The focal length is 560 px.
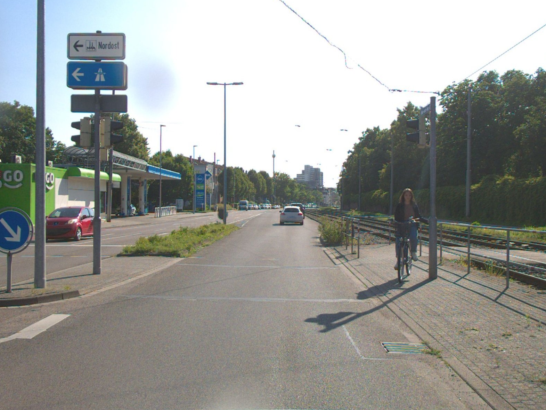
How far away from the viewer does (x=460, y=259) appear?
14426mm

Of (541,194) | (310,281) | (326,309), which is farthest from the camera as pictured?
(541,194)

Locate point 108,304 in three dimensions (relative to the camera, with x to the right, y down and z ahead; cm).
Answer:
(-247, 142, 839)

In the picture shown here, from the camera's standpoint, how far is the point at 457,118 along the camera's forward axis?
205 ft

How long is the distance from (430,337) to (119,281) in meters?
6.29

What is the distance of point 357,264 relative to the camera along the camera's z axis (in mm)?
14085

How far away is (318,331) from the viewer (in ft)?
22.5

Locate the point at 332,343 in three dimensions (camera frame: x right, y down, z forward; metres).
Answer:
(0.65, 1.45, 6.21)

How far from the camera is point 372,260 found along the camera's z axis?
1490 cm

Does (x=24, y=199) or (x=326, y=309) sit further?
(x=24, y=199)

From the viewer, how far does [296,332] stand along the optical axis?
6769 mm

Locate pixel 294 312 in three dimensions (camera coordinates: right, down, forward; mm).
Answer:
(303, 1454, 8019)

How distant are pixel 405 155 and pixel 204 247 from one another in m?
65.1

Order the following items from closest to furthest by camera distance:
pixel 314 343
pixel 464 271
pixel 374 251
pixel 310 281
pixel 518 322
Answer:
pixel 314 343
pixel 518 322
pixel 310 281
pixel 464 271
pixel 374 251

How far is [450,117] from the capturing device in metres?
60.5

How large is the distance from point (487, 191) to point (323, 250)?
2815cm

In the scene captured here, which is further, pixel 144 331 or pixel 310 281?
pixel 310 281

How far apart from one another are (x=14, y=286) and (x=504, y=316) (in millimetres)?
7338

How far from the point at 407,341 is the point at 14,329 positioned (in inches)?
180

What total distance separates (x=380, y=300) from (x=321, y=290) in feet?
4.36

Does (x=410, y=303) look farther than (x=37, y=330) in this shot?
Yes

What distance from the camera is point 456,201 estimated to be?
50018 mm

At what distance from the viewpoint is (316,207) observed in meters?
54.4
